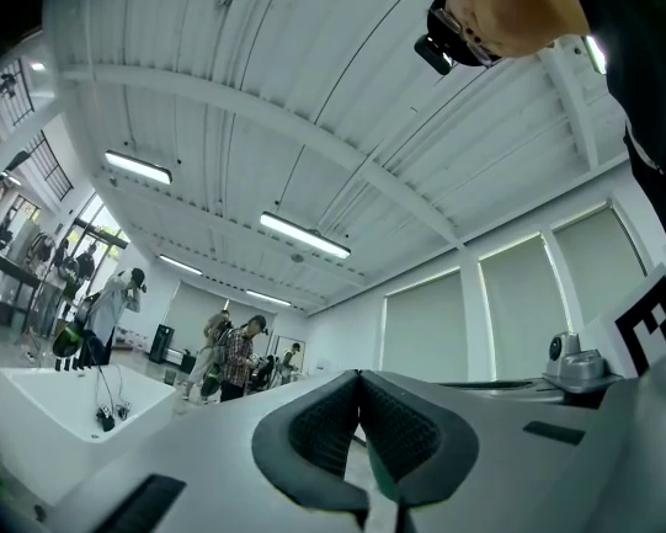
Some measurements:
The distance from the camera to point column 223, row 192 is 234 cm.
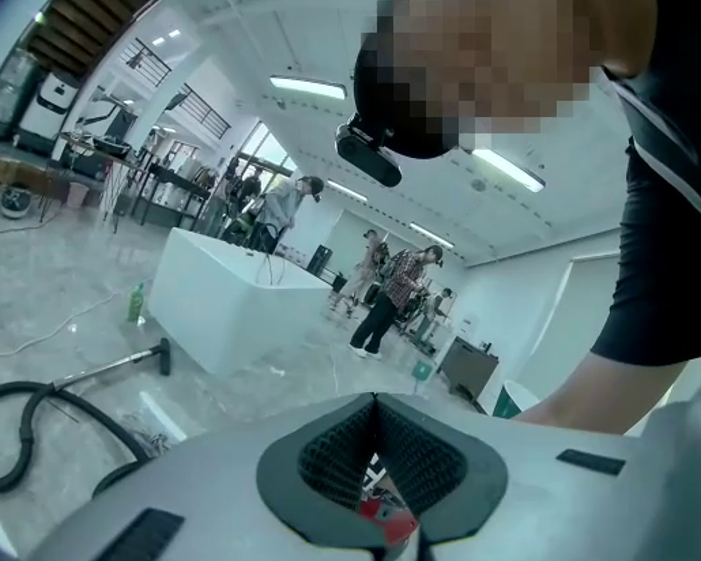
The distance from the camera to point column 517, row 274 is 311 cm.
